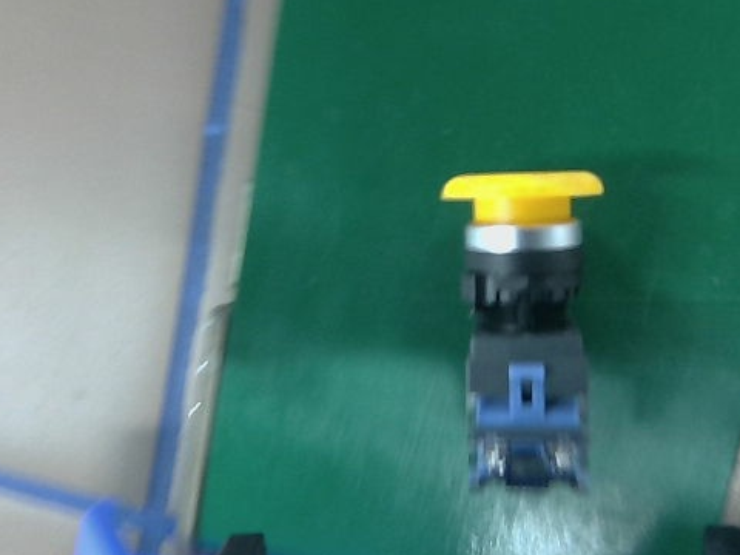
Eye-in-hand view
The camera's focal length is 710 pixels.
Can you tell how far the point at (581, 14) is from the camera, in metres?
Depth: 0.245 m.

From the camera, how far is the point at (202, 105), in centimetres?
Looks like 35.6 cm.

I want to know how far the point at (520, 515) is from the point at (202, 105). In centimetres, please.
approx 24.0 cm

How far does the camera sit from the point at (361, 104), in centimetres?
Roughly 26.3 cm from the viewpoint.

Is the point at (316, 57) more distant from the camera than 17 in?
No.

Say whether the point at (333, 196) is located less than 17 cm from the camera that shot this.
No.

